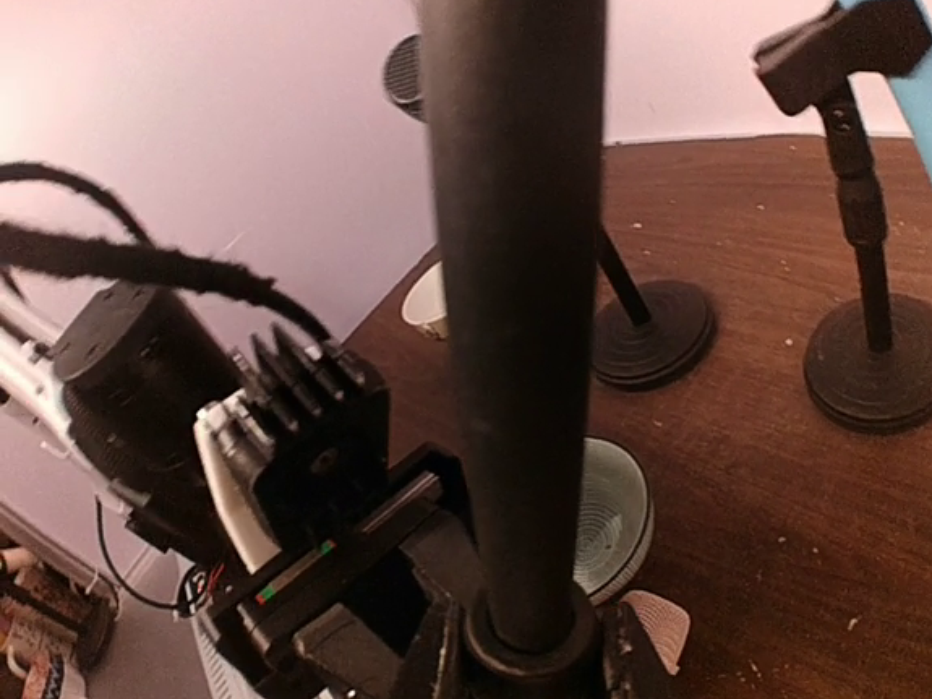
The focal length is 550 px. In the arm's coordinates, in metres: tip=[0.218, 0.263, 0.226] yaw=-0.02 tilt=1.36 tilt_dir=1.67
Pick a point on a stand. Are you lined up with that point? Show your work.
Stand: pixel (884, 355)
Going straight down, the gripper lands: below the image
Error right in the image ~ 0.147 m
Error up in the image ~ 0.185 m
Image right, in the arm's axes = (cos(yaw), sin(yaw)) = (cos(-0.02), sin(-0.02)) = (1.000, -0.020)
Image up, in the arm's axes = (-sin(yaw), cos(yaw)) = (0.020, 1.000)
Move = error right * image right + error up * image up = 0.147 * (1.000, -0.020) + 0.185 * (0.020, 1.000) = (0.151, 0.182) m
Target = tip + move = (0.218, 0.263) + (0.151, 0.182) = (0.369, 0.445) m
Distance to move = sqrt(0.151**2 + 0.182**2) = 0.236 m
Lined up (within 0.02 m)? 0.236 >= 0.02, so no
